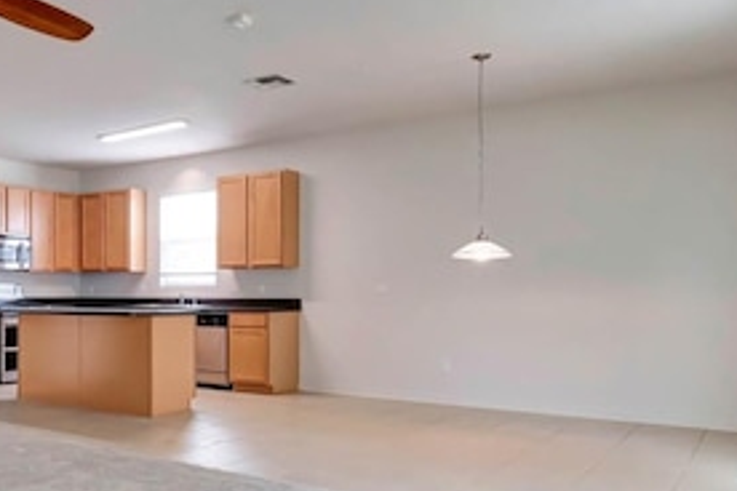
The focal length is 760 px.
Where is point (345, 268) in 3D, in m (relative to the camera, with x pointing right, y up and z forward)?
(-0.30, -0.25, 8.07)

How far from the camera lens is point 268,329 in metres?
7.81

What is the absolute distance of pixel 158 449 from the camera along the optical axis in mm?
4792

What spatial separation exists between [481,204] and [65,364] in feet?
13.4

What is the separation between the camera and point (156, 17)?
443 centimetres

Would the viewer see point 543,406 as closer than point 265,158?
Yes

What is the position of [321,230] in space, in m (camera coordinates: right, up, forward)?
(-0.55, 0.15, 8.21)

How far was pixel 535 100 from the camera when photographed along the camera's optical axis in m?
7.20

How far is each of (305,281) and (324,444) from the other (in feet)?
10.5

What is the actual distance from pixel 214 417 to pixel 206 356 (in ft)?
6.83

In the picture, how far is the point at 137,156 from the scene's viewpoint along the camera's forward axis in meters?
8.90

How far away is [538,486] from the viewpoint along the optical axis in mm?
4382

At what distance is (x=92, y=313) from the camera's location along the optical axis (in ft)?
20.7

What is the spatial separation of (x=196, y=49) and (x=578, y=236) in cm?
369

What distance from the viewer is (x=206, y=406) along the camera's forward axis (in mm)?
6747

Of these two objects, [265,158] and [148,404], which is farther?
[265,158]

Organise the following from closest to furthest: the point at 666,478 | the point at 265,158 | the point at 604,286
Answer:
the point at 666,478
the point at 604,286
the point at 265,158

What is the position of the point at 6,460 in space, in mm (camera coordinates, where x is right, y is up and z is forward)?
(-2193, -1314, 4198)

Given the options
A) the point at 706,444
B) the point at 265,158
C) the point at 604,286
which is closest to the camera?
the point at 706,444

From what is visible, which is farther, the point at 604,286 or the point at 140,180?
the point at 140,180

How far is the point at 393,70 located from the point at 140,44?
1.97 metres

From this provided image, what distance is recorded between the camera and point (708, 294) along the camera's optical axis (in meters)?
6.64

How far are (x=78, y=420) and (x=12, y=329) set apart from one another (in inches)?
114
